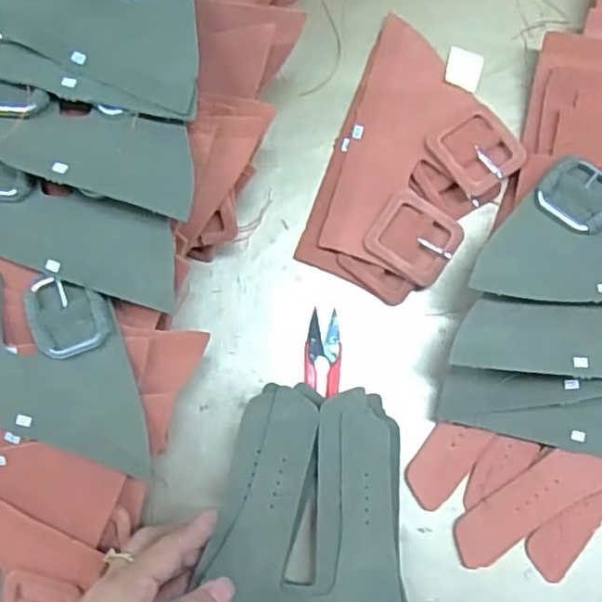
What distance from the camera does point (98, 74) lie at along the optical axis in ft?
1.119

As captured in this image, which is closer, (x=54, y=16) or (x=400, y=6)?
(x=54, y=16)

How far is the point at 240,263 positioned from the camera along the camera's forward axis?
409 mm

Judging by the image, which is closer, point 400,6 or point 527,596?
point 527,596

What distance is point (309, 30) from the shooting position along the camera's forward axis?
0.431m

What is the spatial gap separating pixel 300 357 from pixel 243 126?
0.145 m

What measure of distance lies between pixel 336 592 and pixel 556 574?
0.136 m

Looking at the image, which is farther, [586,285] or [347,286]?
[347,286]

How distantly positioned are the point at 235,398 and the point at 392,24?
0.877 ft

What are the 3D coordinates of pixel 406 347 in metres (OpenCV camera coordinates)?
(0.068, 0.031, 0.402)

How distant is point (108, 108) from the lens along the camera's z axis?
1.112 ft

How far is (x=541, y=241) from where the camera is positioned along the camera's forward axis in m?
0.361

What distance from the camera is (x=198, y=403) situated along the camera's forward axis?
0.397 m

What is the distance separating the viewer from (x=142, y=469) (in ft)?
1.098

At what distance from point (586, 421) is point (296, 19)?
28.4cm

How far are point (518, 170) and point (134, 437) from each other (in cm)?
28.2

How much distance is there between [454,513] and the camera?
0.383 m

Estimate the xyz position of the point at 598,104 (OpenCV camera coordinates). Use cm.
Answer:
(18.1, -11.9, 39.3)

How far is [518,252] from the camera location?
357mm

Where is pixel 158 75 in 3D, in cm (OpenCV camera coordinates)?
(-7.5, -11.7, 33.2)

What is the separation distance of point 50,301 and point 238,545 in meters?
0.178
